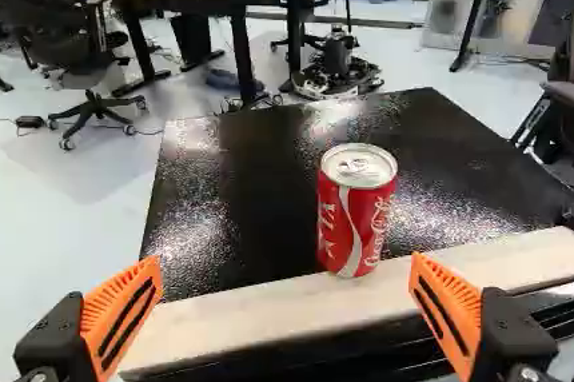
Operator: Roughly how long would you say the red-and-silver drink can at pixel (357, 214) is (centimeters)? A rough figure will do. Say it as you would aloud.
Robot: Eleven centimetres.
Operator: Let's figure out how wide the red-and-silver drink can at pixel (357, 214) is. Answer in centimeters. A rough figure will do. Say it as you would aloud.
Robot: Five centimetres.
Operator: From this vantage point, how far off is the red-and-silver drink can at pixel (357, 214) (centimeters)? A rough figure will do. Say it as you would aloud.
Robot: Twenty-three centimetres.
